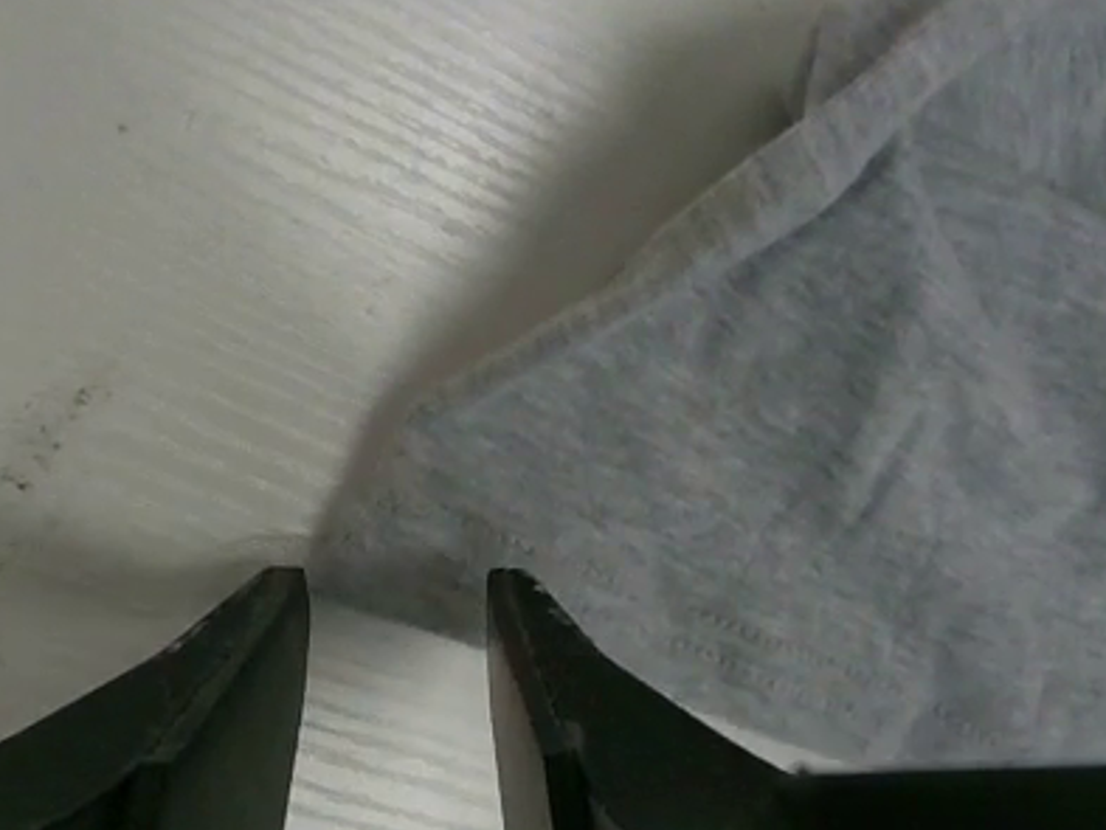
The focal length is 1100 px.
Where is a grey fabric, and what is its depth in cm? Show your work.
Pixel: (935, 454)
Edge pixels: (828, 12), (828, 752)
Apparent size = 752 − 12 = 740 px
True size ≈ 11.6 cm
Distance = focal length × true size ÷ apparent size = 1100 × 11.6 ÷ 740 = 17.2 cm
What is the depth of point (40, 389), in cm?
13.8
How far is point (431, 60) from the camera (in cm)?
14.5
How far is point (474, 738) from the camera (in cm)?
17.0
